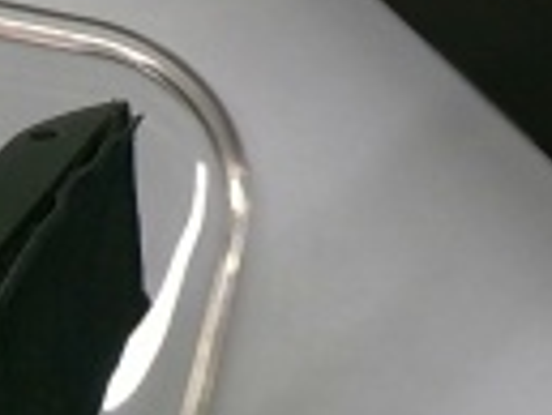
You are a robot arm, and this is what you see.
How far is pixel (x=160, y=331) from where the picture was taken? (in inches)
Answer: About 6.9 in.
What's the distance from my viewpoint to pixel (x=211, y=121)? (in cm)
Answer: 19.2 cm or so.
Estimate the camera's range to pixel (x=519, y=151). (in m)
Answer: It's about 0.191 m away.
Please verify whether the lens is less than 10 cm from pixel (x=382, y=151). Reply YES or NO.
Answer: NO
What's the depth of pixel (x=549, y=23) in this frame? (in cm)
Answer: About 16.6 cm from the camera.
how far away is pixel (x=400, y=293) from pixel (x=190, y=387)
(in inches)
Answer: Around 1.7 in.
